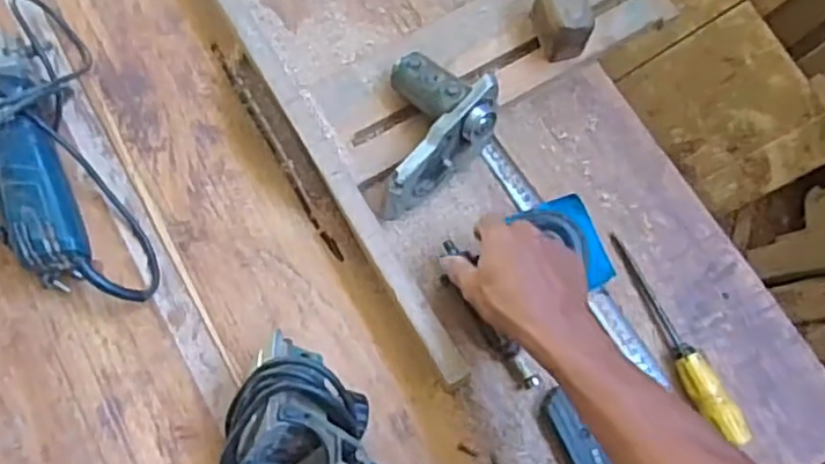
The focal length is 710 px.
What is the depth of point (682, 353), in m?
0.62
